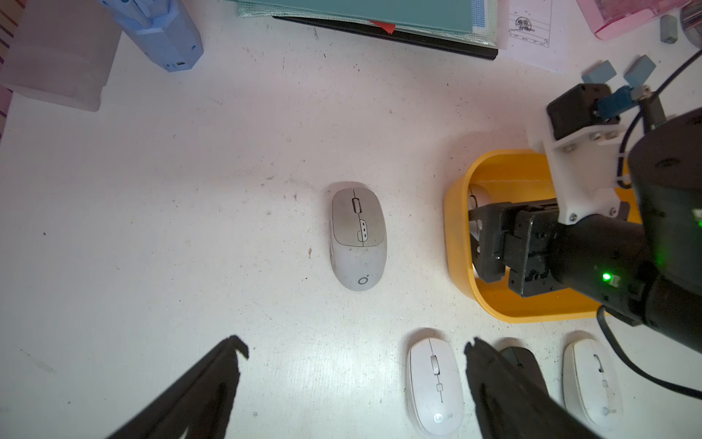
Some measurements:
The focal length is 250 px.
| the white mouse at [357, 224] depth (from camera) | 260 mm |
| the white mouse at [357, 224] real width | 60 mm |
